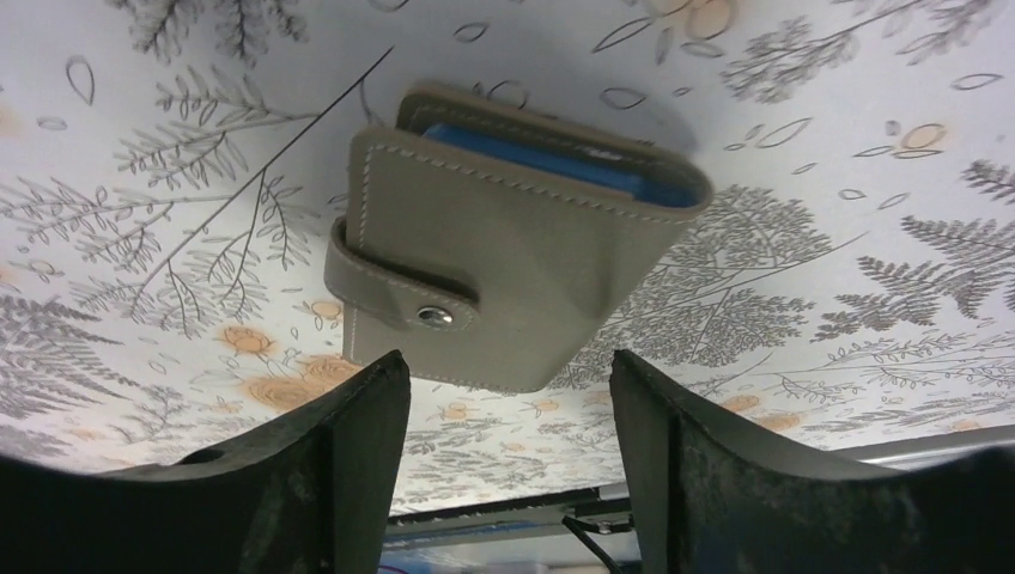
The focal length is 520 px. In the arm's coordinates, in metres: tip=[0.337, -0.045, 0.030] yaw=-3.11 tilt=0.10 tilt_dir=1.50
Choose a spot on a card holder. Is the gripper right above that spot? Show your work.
Card holder: at (491, 254)
Where the gripper would land: (509, 335)
Offset right in the image ≈ -0.004 m
Offset up in the image ≈ 0.038 m
Image right, in the arm's axes = (cos(yaw), sin(yaw)) = (cos(-3.11), sin(-3.11)) = (-1.000, -0.032)
Image up, in the arm's axes = (-sin(yaw), cos(yaw)) = (0.032, -1.000)
Move = offset right × image right + offset up × image up = -0.004 × (-1.000, -0.032) + 0.038 × (0.032, -1.000) = (0.005, -0.038) m
New position = tip + move = (0.337, -0.045) + (0.005, -0.038) = (0.342, -0.083) m
Length of the move = √(0.005² + (-0.038)²) = 0.038 m
Lined up (within 0.02 m)? 0.038 ≥ 0.02, so no
